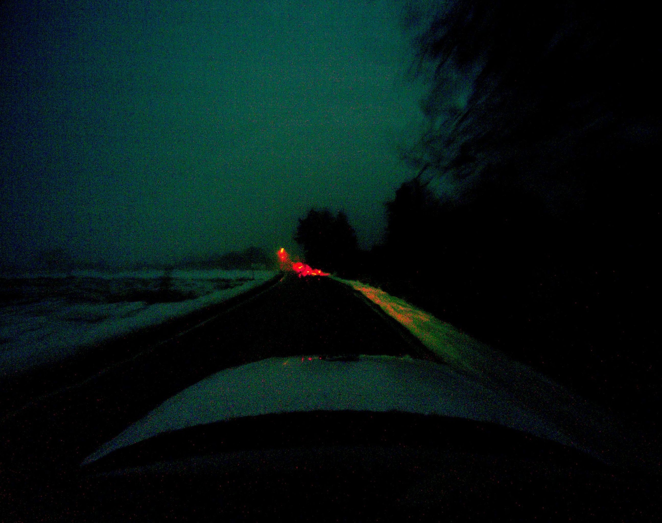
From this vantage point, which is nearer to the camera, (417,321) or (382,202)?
(417,321)

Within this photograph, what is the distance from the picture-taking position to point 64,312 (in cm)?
771

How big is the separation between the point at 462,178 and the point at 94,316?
9157 millimetres

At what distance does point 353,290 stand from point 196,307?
7621 millimetres

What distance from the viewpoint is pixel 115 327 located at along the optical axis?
18.9 ft

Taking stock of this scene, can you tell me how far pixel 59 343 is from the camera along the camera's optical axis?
4.62 m

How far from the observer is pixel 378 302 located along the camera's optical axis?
29.4ft

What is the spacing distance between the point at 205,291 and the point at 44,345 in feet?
27.9

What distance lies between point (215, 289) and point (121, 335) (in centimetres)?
973

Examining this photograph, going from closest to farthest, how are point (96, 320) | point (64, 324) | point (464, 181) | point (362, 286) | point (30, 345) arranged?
point (464, 181), point (30, 345), point (64, 324), point (96, 320), point (362, 286)

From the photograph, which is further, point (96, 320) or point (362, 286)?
point (362, 286)

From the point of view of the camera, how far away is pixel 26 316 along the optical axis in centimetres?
697

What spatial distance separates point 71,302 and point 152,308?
383cm

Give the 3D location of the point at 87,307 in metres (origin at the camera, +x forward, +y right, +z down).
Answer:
(8.49, -8.48, 1.59)

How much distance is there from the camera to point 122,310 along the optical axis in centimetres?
755

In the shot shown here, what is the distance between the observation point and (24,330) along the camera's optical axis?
213 inches

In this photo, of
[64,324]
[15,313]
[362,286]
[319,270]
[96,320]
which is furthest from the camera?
[319,270]

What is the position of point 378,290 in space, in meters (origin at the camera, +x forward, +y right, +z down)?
(12.89, 2.25, 1.56)

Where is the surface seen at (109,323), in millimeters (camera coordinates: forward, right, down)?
(6319, -5771, 1597)

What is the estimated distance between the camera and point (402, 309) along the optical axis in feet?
25.3

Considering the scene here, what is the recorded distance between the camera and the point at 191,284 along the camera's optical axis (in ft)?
60.1

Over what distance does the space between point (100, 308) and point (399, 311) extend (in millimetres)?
9588

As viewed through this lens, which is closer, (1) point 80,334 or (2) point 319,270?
(1) point 80,334
